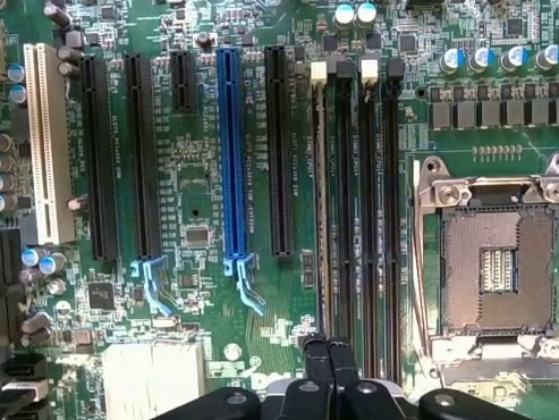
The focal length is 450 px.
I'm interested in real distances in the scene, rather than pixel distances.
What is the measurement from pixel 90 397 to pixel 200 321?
6.7 cm

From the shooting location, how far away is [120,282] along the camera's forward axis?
0.21 m

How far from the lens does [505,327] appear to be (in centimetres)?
19.5

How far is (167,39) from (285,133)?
6.8 centimetres

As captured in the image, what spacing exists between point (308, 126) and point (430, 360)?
0.388 feet

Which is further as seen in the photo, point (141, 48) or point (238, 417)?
point (141, 48)

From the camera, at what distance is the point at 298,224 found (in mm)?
201

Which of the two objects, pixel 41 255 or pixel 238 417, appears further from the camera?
pixel 41 255

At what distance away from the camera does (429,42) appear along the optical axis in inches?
7.58

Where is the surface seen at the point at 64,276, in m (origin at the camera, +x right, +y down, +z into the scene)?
(-0.101, 0.031, 0.211)

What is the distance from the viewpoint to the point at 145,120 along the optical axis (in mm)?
200

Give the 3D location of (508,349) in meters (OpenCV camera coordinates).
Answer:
(0.102, 0.062, 0.194)

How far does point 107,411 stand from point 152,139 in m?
0.13

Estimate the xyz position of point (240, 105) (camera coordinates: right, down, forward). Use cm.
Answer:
(-1.6, -4.5, 19.3)

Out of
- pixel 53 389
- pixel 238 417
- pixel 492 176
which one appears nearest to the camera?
pixel 238 417

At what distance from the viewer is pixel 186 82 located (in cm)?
19.3

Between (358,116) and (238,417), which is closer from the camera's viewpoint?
(238,417)

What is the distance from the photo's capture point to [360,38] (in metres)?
0.20

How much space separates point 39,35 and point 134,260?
0.11 meters

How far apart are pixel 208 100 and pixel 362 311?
117 millimetres

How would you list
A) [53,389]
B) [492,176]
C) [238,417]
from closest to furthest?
[238,417] → [492,176] → [53,389]

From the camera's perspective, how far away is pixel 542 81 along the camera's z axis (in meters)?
0.19

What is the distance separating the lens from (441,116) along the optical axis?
0.19 metres
